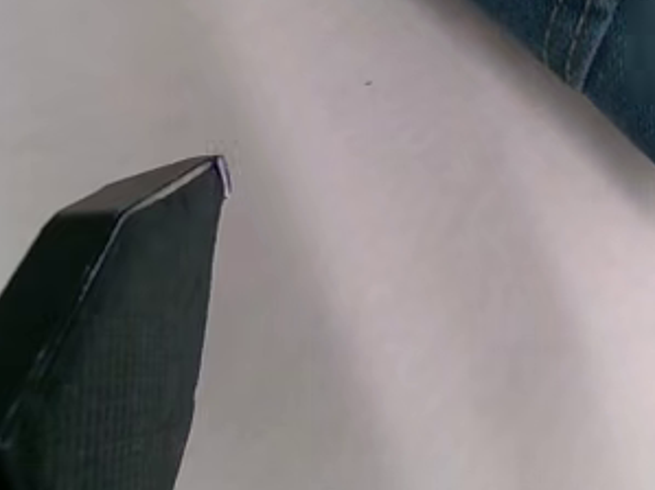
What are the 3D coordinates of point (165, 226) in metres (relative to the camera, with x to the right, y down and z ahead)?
(-0.015, -0.002, 0.086)

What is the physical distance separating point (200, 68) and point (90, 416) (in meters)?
0.155

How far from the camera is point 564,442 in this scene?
21.0cm

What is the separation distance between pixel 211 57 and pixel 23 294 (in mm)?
151

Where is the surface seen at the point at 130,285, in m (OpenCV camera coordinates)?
(-0.017, 0.003, 0.077)

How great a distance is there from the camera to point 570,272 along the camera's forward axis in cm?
20.7

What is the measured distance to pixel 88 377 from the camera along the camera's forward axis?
0.231ft

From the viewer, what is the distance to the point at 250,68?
0.213m

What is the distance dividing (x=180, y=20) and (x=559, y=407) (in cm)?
13.3

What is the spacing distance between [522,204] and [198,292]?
0.414 ft

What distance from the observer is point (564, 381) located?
0.209 metres

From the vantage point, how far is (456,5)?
0.206 meters

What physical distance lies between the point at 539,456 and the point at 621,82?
3.67 inches

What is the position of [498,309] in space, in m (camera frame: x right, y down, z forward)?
(0.042, 0.016, 0.210)

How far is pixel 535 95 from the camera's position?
0.205 meters

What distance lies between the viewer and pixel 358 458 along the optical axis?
0.711 ft

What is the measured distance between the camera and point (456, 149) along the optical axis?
0.683 feet
